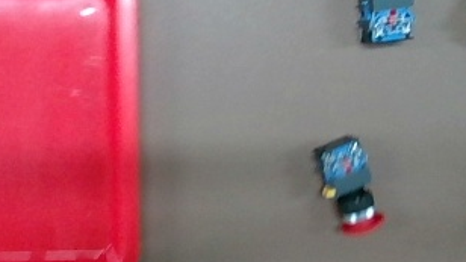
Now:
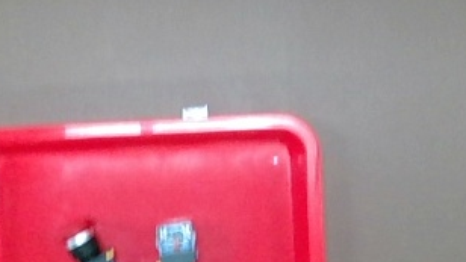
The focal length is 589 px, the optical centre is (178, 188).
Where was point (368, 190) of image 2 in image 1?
[199, 54]
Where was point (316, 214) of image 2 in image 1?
[130, 80]
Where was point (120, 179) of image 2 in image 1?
out of view
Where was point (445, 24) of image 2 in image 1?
out of view
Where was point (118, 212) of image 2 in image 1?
out of view
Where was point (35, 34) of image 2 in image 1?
out of view
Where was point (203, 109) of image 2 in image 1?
out of view
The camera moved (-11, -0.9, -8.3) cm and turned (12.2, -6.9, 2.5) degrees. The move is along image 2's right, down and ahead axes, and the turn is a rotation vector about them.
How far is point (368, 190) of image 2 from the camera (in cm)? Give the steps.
In image 1: (199, 54)
Lens distortion: small
Corrected for the turn = (199, 54) rotated by (-12.2, 6.9, -2.5) degrees = (266, 179)
Shift in x = 266 − 368 = -102 px
Pixels from centre = 266 − 178 = 88 px
Depth = (focal length × move right − pixels from centre × move ahead) / shift = (589 × (-11) − 88 × (-8.3)) / (-102) = (-6479 − (-730.4)) / (-102) = -5748.6 / (-102) = 56.4 cm
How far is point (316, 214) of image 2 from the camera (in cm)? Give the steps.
In image 1: (130, 80)
Lens distortion: small
Corrected for the turn = (130, 80) rotated by (-12.2, 6.9, -2.5) degrees = (200, 207)
Shift in x = 200 − 316 = -116 px
Pixels from centre = 200 − 178 = 22 px
Depth = (focal length × move right − pixels from centre × move ahead) / shift = (589 × (-11) − 22 × (-8.3)) / (-116) = (-6479 − (-182.6)) / (-116) = -6296.4 / (-116) = 54.3 cm
